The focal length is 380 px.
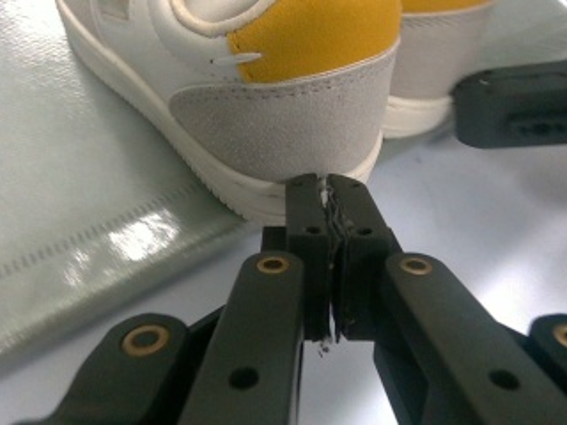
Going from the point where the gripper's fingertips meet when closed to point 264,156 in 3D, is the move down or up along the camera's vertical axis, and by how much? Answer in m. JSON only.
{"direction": "up", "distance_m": 0.021}

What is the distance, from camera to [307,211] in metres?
0.08

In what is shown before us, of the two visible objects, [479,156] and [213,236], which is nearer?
[213,236]

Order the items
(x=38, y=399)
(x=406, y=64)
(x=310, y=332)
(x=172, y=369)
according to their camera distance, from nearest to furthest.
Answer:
(x=172, y=369)
(x=310, y=332)
(x=38, y=399)
(x=406, y=64)

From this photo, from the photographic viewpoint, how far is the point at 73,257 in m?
0.12

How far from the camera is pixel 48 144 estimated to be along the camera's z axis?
135 millimetres

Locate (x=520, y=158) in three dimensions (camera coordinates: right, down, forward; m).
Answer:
(0.114, -0.026, 0.180)

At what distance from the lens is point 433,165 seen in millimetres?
167

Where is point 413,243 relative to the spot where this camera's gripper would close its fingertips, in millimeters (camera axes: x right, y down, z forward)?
(36, 5, 34)

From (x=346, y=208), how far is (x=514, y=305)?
100 millimetres

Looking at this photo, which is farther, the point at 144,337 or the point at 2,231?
the point at 2,231

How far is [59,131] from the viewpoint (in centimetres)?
13.8

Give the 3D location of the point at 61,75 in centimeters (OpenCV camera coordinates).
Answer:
(-8.5, -5.3, 14.9)

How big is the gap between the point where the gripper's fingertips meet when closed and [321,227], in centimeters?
3.4

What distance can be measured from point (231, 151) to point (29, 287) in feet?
0.23

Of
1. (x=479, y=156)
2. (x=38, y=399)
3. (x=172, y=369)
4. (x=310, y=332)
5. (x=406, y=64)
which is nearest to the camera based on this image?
(x=172, y=369)

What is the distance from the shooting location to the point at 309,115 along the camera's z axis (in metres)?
0.09

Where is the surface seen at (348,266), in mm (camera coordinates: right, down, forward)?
(13, 11, 78)

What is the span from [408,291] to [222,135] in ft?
0.22

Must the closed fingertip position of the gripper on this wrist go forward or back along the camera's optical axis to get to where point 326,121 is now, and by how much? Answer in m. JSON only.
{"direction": "back", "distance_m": 0.021}

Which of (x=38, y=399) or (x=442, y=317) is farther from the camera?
(x=38, y=399)

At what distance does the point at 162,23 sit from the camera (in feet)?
0.32

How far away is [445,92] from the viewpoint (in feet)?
0.44

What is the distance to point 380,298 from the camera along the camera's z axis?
0.250 feet

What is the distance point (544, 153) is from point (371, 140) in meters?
0.14

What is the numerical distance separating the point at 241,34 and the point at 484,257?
0.407 feet

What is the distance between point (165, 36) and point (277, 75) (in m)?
0.03
